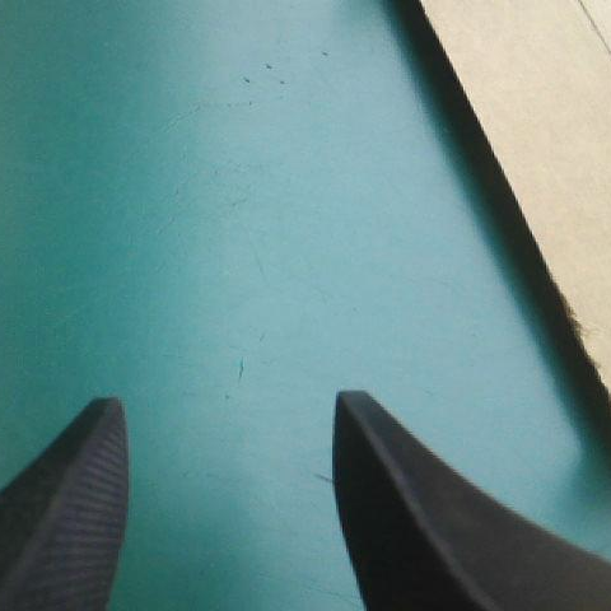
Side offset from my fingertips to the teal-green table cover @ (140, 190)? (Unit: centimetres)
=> left: 3.6 centimetres
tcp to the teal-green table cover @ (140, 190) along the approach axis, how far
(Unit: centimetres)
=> 16.5 centimetres
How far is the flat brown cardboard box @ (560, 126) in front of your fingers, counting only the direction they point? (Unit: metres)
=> 0.201 metres
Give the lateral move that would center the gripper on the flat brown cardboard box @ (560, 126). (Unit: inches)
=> right: 6.2 inches
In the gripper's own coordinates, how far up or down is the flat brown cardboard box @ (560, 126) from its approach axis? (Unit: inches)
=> up: 1.2 inches
